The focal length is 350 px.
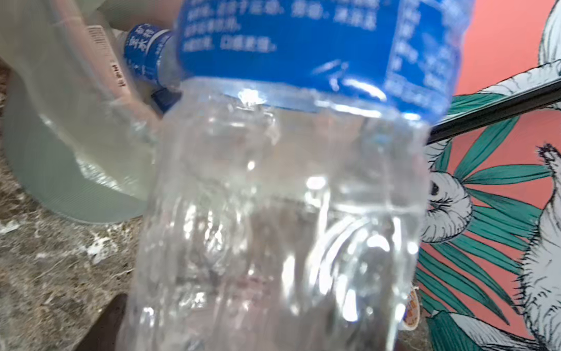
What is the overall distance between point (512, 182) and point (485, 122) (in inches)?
5.22

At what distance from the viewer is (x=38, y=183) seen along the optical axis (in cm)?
31.0

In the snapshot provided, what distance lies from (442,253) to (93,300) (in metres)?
0.785

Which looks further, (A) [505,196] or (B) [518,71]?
(A) [505,196]

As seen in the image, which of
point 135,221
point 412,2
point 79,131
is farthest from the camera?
point 135,221

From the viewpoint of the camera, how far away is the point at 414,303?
0.787 m

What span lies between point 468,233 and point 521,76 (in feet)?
1.108

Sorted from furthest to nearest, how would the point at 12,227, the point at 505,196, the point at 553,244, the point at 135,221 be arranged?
the point at 505,196, the point at 553,244, the point at 135,221, the point at 12,227

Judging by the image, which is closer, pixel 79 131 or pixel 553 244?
pixel 79 131

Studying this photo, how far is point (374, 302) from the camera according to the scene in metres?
0.075

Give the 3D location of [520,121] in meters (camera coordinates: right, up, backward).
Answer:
(0.516, 0.120, -0.823)

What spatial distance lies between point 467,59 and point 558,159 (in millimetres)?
285

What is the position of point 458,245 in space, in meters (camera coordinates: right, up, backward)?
(0.397, -0.138, -0.890)

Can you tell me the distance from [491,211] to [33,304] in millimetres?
866

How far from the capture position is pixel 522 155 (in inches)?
32.12

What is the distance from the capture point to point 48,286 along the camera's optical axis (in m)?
0.347

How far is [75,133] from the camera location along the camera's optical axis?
0.156 metres

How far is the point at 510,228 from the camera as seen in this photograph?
82.4cm

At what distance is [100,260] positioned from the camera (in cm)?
38.8

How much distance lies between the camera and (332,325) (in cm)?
7.1

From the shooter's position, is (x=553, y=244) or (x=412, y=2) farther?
(x=553, y=244)

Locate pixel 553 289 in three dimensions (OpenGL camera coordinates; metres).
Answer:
(0.503, -0.188, -0.771)

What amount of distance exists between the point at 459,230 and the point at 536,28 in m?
0.445
